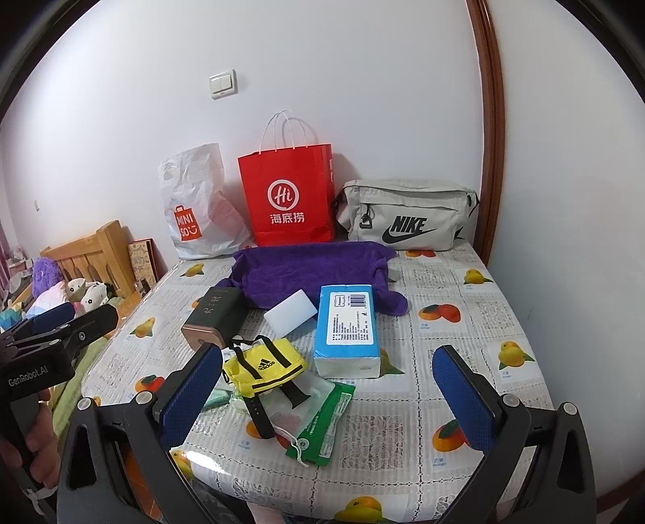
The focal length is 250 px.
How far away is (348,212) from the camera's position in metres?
0.656

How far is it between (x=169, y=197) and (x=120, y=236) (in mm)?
549

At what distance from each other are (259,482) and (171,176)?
0.693m

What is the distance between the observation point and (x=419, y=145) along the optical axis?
625 millimetres

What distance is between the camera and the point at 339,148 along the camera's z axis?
656mm

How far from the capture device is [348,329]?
1.143 feet

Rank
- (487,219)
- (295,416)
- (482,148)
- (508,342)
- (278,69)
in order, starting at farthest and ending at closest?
(487,219) → (482,148) → (278,69) → (508,342) → (295,416)

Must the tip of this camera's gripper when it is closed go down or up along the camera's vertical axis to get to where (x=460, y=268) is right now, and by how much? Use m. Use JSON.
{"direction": "up", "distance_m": 0.051}

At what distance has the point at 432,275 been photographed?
54.1cm

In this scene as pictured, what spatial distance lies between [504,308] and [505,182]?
1.340ft

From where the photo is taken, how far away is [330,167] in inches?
24.72

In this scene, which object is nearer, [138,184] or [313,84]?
[313,84]

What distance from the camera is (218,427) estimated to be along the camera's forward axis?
10.82 inches

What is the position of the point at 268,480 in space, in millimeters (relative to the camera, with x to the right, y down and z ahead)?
(-71, 248, 215)

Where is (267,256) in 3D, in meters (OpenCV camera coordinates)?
(-0.155, -0.045, 0.629)

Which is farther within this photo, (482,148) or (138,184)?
(138,184)

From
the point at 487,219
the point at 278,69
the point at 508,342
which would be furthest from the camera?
the point at 487,219

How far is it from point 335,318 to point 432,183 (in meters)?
0.479

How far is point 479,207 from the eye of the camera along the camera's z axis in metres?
0.694

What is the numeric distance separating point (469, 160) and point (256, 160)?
2.062 ft

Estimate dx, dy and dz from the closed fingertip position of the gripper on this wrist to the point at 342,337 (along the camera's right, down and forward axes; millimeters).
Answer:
(20, 51, 209)

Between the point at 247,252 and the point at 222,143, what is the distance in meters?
0.381

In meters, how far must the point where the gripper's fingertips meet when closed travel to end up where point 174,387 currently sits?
0.082

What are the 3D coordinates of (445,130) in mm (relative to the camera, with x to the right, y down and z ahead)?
(349, -427, 586)

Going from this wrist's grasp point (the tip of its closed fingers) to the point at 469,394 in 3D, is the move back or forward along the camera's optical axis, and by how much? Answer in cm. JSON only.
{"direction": "back", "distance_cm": 5.8}

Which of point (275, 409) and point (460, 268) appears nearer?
point (275, 409)

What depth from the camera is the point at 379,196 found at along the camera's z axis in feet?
1.960
